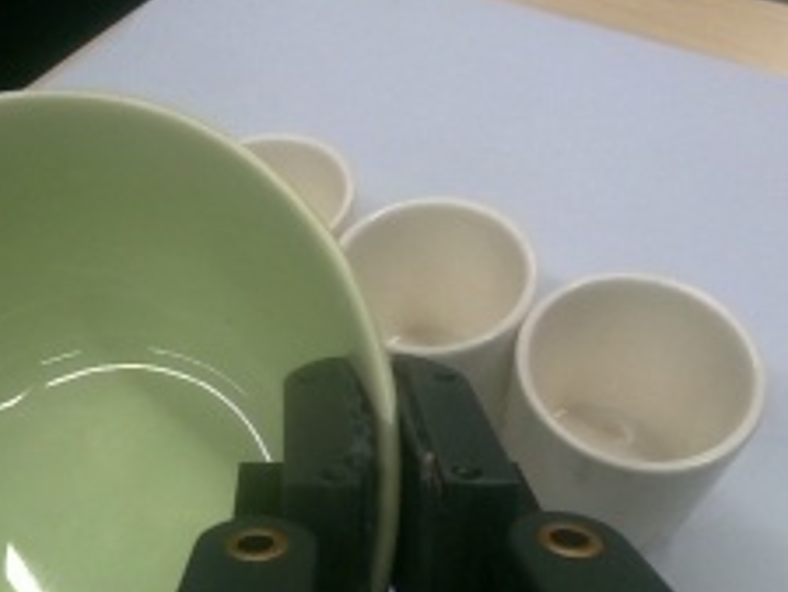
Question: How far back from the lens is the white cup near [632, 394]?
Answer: 24.0 cm

